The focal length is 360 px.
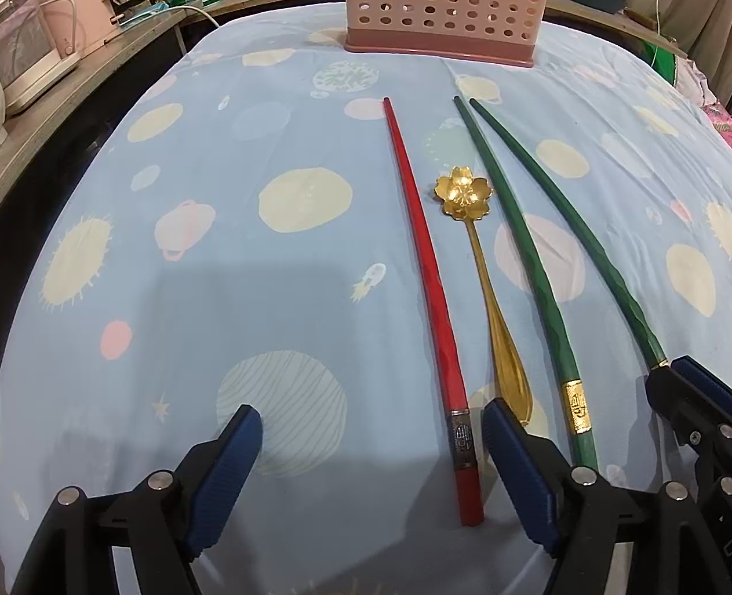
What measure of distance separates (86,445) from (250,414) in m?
0.089

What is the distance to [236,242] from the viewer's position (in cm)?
15.9

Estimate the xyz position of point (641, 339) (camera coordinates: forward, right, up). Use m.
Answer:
(0.123, 0.123, -0.018)

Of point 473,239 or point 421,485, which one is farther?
point 473,239

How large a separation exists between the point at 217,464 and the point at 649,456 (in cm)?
15.6

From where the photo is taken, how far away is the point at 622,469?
0.322 feet

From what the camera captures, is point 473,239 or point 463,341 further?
point 473,239

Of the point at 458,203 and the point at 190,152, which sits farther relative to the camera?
the point at 190,152

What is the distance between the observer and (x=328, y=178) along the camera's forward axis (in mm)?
178

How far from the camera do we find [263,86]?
0.238m

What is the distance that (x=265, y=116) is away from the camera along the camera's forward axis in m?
0.214

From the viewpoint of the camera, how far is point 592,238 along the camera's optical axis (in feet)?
0.498

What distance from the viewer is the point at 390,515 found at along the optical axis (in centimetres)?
10.0

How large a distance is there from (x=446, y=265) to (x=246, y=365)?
9.1 cm

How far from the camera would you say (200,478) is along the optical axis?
0.072 metres

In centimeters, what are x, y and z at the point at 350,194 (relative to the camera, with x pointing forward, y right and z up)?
(17.1, -0.8, 5.1)

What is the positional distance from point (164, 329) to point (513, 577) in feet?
0.550

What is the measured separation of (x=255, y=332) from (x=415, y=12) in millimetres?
297

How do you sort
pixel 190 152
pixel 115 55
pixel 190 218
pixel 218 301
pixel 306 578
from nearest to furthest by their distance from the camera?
pixel 306 578 → pixel 218 301 → pixel 190 218 → pixel 190 152 → pixel 115 55

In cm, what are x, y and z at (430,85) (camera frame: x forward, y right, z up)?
(22.8, 4.7, 15.7)

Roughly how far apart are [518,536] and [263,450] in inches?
3.70

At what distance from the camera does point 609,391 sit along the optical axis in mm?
115

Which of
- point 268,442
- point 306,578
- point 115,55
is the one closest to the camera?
point 306,578
